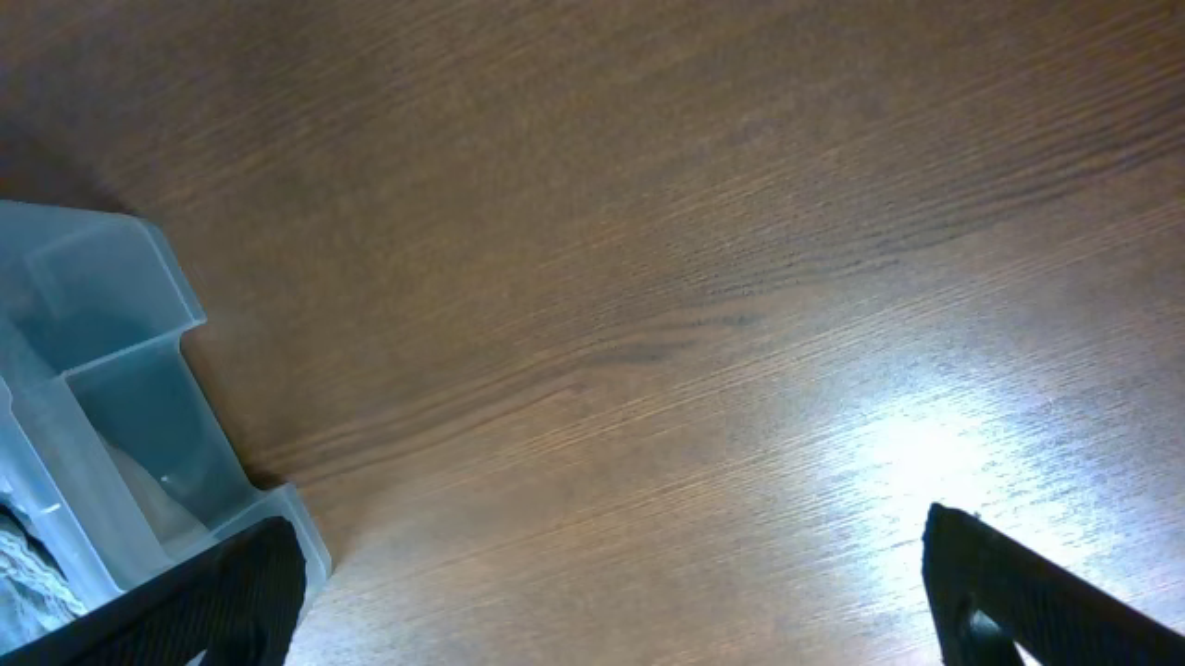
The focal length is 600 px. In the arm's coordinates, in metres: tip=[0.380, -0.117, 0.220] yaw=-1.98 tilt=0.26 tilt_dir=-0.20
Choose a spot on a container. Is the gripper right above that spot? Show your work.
Container: pixel (104, 498)
Spot straight below the gripper: (613, 322)
Error right in the picture ≈ -0.193 m
Error up in the picture ≈ -0.053 m
Picture right, in the arm's axes = (cos(yaw), sin(yaw)) = (cos(-1.98), sin(-1.98)) = (-0.398, -0.917)
Picture up, in the arm's axes = (-sin(yaw), cos(yaw)) = (0.917, -0.398)
Move = error right × picture right + error up × picture up = -0.193 × (-0.398, -0.917) + (-0.053) × (0.917, -0.398) = (0.028, 0.198) m
Target = tip + move = (0.380, -0.117) + (0.028, 0.198) = (0.408, 0.081) m
Distance to move = √(0.028² + 0.198²) = 0.200 m
Lined up (within 0.02 m)? 0.200 ≥ 0.02, so no
